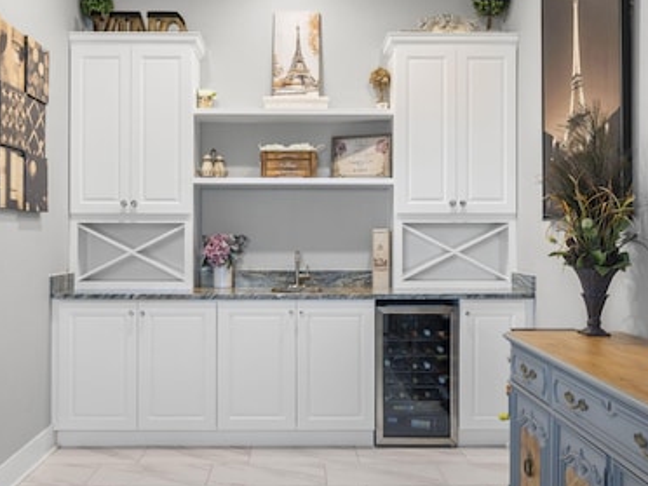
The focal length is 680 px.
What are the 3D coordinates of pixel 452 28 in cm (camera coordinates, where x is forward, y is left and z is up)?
(418, -78, 131)

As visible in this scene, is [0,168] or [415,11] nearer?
[0,168]

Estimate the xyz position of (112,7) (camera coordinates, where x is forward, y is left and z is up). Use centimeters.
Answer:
(425, 134, 149)

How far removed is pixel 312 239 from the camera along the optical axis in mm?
4481

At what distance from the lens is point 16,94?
3223 mm

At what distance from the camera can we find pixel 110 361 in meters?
3.90

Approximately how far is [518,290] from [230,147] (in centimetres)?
203

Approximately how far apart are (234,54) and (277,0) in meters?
0.45

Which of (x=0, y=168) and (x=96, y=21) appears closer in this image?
(x=0, y=168)

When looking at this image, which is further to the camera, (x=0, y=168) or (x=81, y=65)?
(x=81, y=65)

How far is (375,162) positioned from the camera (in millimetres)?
4330

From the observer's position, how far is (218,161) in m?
4.24

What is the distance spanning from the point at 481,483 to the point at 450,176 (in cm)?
176

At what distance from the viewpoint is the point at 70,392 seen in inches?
153

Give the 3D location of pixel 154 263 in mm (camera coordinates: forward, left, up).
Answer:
(4257, 1075, -132)

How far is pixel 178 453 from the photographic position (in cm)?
383

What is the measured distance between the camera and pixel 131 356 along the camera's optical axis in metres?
3.90

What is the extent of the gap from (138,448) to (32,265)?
48.7 inches

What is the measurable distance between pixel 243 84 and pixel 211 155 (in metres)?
0.57

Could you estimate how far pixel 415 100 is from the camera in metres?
4.13

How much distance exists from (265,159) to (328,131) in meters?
0.51
